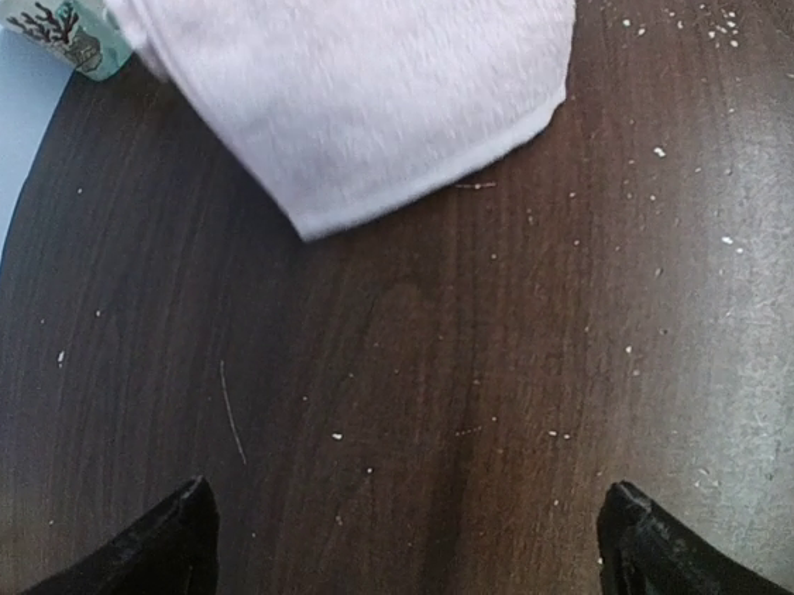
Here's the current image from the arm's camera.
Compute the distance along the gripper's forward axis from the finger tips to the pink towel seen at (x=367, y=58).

about 13 centimetres

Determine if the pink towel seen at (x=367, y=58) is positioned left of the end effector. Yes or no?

yes

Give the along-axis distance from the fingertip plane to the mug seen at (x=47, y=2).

about 27 centimetres

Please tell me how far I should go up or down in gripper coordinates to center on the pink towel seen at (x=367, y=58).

9 centimetres up

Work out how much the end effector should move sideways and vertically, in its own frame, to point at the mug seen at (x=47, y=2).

29 centimetres left, 18 centimetres up

